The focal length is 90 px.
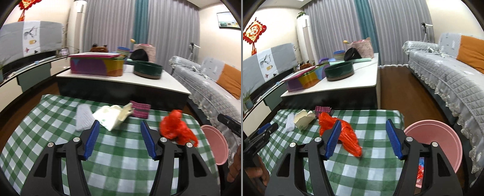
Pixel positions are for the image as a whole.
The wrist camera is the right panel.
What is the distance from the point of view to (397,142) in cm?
7.6

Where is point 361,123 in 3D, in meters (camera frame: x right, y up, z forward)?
(-0.005, -0.079, 0.294)

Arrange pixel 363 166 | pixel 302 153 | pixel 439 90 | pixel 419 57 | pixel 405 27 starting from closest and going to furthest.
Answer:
1. pixel 302 153
2. pixel 363 166
3. pixel 439 90
4. pixel 419 57
5. pixel 405 27

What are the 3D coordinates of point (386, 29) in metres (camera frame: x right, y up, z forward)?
(0.509, 1.526, 1.560)

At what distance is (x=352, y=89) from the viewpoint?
0.31 meters

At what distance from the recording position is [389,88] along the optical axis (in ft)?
3.66

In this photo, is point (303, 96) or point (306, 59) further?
point (306, 59)

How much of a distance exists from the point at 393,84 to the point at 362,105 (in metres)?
0.98

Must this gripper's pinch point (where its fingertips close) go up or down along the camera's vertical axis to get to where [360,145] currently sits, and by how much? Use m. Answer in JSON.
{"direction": "down", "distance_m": 0.087}

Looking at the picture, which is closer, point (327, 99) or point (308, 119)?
point (308, 119)

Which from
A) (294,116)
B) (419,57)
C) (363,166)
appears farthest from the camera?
(419,57)

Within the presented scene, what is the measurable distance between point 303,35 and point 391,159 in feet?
7.69

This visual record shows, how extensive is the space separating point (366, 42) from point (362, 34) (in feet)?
4.33

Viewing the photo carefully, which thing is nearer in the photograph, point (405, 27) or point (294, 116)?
point (294, 116)

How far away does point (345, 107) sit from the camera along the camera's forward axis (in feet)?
1.18

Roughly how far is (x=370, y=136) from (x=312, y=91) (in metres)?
0.28

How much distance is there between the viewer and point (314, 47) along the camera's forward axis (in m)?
1.66

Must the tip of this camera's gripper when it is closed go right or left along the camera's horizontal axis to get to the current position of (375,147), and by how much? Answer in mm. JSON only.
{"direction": "right", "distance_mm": 29}

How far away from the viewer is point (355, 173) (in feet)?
0.51

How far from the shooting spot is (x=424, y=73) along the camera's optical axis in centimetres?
83.1

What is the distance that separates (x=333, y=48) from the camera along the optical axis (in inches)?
77.50

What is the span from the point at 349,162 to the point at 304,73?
0.41 m

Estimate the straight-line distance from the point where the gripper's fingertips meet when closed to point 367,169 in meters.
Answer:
0.13

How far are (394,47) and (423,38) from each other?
78.8 cm

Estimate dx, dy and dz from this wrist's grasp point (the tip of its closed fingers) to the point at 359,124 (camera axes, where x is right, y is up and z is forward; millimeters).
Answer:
(-13, -45, 162)

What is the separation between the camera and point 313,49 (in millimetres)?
1632

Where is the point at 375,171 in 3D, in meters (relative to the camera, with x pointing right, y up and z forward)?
(0.026, -0.160, 0.155)
